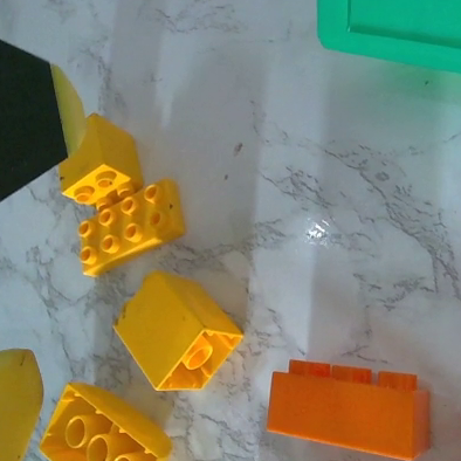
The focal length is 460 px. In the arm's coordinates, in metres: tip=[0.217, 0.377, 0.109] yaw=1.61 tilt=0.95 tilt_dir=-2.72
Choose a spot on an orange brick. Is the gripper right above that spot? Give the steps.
Orange brick: at (349, 412)
Going straight down, the gripper lands at: (360, 387)
Error right in the picture ≈ -0.004 m
Error up in the picture ≈ -0.007 m
Picture right, in the arm's axes = (cos(yaw), sin(yaw)) = (cos(1.61), sin(1.61)) = (-0.039, 0.999)
Picture up, in the arm's axes = (-sin(yaw), cos(yaw)) = (-0.999, -0.039)
Move = error right × picture right + error up × picture up = -0.004 × (-0.039, 0.999) + (-0.007) × (-0.999, -0.039) = (0.007, -0.004) m
Target = tip + move = (0.217, 0.377) + (0.007, -0.004) = (0.224, 0.373) m
Distance to move = √(0.007² + (-0.004)²) = 0.008 m
Lined up (within 0.02 m)? 0.008 < 0.02, so yes
